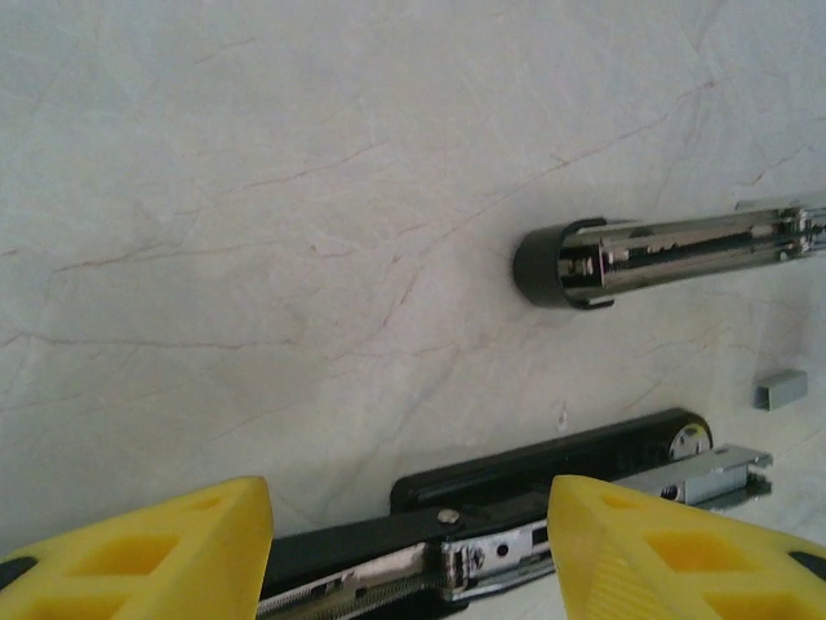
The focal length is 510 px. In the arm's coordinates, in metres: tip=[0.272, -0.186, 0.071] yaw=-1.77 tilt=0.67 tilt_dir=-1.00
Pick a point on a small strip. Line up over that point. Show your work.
Small strip: pixel (778, 389)
Where the gripper would land: (311, 437)
Offset right in the image ~ 0.244 m
Offset up in the image ~ -0.007 m (as if seen from straight overhead; perspective puts the point's pixel above the landing spot)
Image right, in the arm's axes = (cos(yaw), sin(yaw)) = (cos(-1.77), sin(-1.77)) = (-0.198, -0.980)
Image up, in the arm's axes = (-sin(yaw), cos(yaw)) = (0.980, -0.198)
Move = offset right * image right + offset up * image up = 0.244 * (-0.198, -0.980) + (-0.007) * (0.980, -0.198) = (-0.055, -0.238) m
Target = tip + move = (0.272, -0.186) + (-0.055, -0.238) = (0.217, -0.424) m
Length of the move = sqrt((-0.055)**2 + (-0.238)**2) = 0.244 m
Lined up to begin with (within 0.02 m)? 0.244 >= 0.02, so no
